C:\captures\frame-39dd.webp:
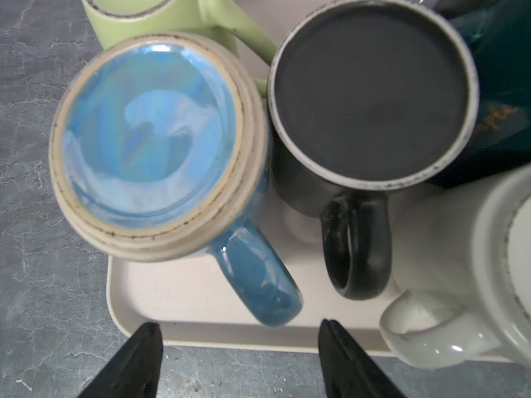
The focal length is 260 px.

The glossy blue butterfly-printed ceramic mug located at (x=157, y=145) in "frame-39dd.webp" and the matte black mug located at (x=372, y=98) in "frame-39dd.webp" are 3.3 in apart.
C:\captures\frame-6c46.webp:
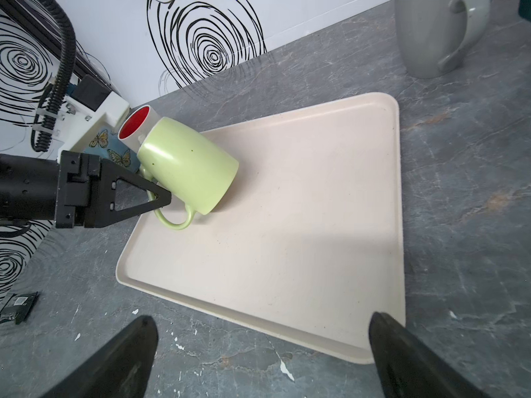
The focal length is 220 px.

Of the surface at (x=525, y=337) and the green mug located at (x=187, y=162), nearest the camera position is the surface at (x=525, y=337).
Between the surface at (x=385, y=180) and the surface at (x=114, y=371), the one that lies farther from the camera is the surface at (x=385, y=180).
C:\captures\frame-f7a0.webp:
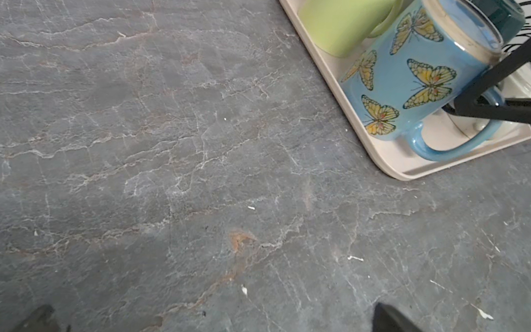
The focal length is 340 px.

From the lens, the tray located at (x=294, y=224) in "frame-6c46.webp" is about 9.9 in away.
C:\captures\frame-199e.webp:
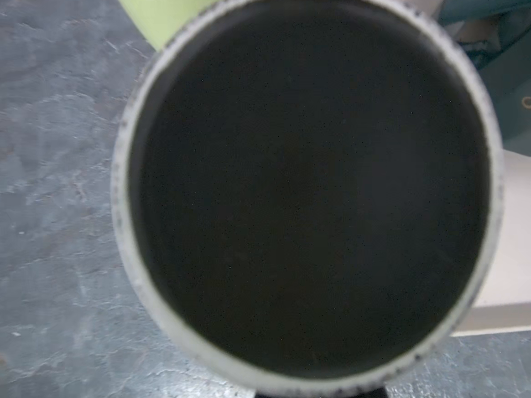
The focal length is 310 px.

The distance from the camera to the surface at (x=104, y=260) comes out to 10.1 in.
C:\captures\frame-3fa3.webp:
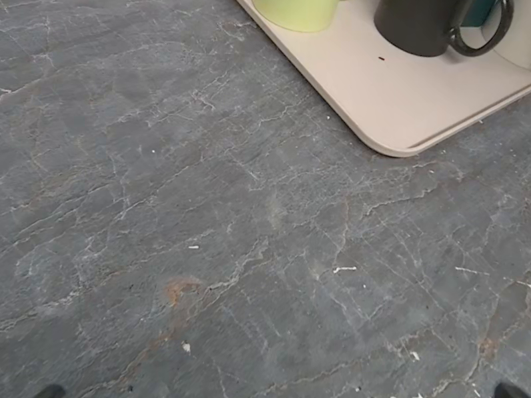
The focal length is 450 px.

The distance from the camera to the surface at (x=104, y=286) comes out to 9.7 in.
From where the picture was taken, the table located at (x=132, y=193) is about 11.0 in away.
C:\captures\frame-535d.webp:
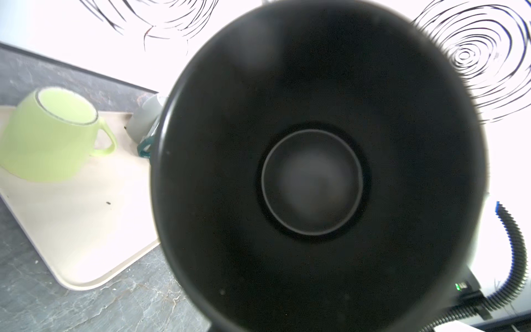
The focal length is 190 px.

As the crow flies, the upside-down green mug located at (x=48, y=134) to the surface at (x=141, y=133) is 7.0 in.
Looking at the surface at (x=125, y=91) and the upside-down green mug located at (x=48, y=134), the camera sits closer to the upside-down green mug located at (x=48, y=134).
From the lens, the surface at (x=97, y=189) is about 11.9 in away.
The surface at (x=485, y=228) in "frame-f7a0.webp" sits 15.6 in from the camera.
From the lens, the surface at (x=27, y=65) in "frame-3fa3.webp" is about 12.6 in away.
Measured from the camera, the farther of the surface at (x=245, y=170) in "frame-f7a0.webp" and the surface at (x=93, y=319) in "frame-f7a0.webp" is the surface at (x=245, y=170) in "frame-f7a0.webp".
